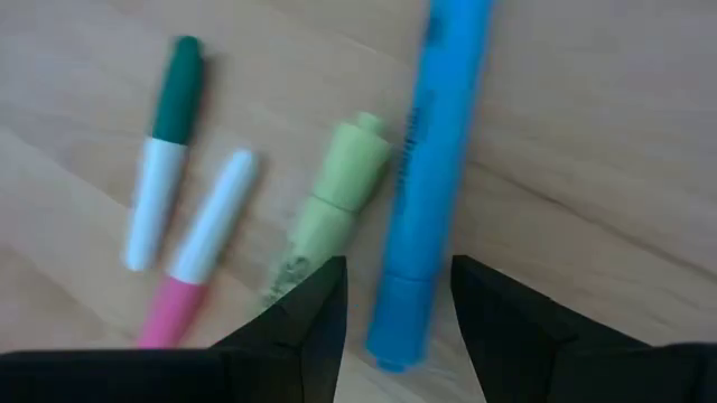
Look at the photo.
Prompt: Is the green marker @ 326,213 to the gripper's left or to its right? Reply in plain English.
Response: To center on the green marker @ 326,213, the arm must translate left.

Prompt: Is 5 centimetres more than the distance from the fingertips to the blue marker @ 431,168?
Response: Yes.

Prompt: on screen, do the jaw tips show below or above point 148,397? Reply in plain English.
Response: The jaw tips appear above point 148,397 in the image.

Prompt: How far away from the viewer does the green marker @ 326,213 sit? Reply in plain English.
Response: The green marker @ 326,213 appears at a camera distance of 12.3 centimetres.

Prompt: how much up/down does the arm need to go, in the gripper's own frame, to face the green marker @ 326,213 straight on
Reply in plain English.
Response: According to the wrist camera, the green marker @ 326,213 sits relative to the claw's center line at 1.1 centimetres up.

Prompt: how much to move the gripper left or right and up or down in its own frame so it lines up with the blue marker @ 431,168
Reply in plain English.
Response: The in-plane displacement from the gripper axis to the blue marker @ 431,168 amounts to 1.1 centimetres right and 2.9 centimetres up.

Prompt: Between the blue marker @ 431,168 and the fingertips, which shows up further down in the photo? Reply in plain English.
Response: In the photo, the fingertips appear further down.

